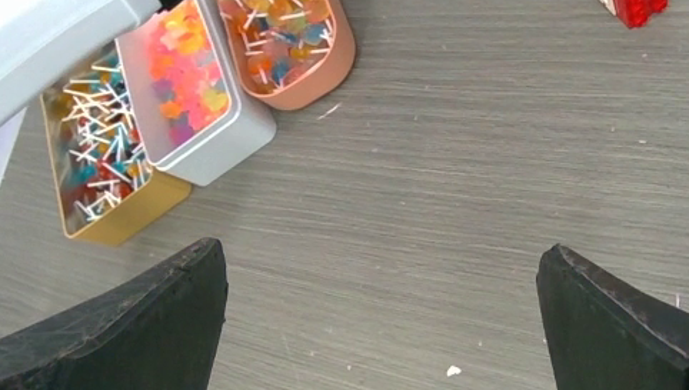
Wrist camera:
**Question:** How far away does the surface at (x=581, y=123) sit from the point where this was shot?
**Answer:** Approx. 42.8 cm.

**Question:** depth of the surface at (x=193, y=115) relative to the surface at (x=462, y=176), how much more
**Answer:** Approx. 13.1 cm.

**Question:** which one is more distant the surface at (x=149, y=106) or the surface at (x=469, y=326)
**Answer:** The surface at (x=149, y=106).

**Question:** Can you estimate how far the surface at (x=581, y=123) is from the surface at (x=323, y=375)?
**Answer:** Approx. 26.9 cm.

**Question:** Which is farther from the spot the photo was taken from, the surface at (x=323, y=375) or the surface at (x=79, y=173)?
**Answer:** The surface at (x=79, y=173).

